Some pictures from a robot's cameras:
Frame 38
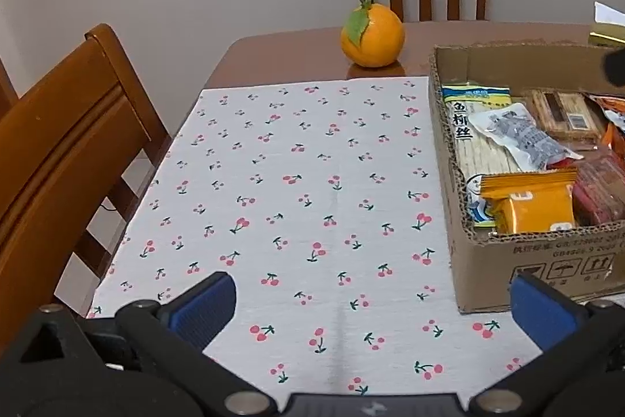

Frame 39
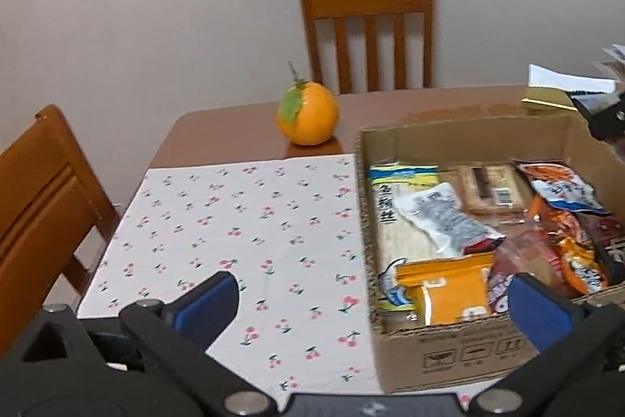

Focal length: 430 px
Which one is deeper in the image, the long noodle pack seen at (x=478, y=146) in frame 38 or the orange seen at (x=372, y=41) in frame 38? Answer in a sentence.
I think the orange.
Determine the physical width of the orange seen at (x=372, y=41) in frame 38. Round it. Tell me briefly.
Something like 0.08 m.
